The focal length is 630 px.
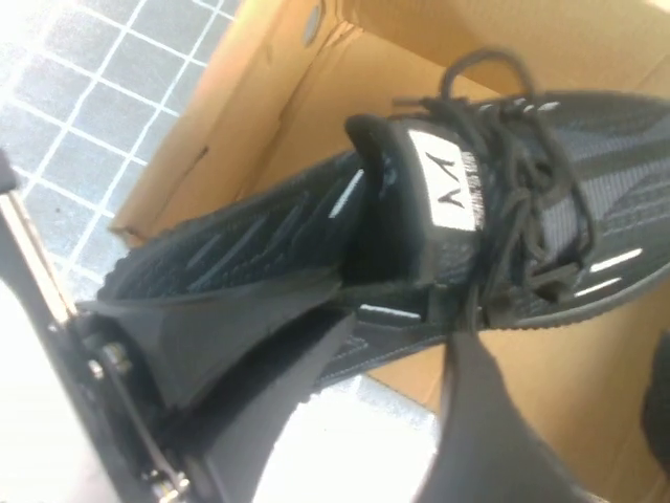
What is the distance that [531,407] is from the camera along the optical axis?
112 mm

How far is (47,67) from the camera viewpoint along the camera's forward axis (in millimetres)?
424

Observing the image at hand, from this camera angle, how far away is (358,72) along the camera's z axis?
40.3 cm

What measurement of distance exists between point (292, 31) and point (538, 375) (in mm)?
265

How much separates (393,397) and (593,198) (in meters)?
0.226

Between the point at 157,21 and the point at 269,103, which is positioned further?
the point at 157,21

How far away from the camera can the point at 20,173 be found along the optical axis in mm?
409

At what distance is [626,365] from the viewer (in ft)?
0.316

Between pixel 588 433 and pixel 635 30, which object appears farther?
pixel 635 30

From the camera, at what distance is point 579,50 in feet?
1.108

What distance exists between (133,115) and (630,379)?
0.381m

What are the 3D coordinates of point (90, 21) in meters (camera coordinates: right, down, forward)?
(-0.159, -0.161, 0.430)

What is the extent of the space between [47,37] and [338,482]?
0.346 m

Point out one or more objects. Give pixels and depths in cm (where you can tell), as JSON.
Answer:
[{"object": "shoe", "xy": [586, 200], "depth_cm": 17.7}, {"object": "box floor", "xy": [565, 335]}]

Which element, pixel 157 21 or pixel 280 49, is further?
pixel 157 21

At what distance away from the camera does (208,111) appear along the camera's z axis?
11.24 inches

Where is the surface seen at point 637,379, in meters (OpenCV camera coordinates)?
(0.046, 0.018, 0.094)

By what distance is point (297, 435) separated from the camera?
374 millimetres
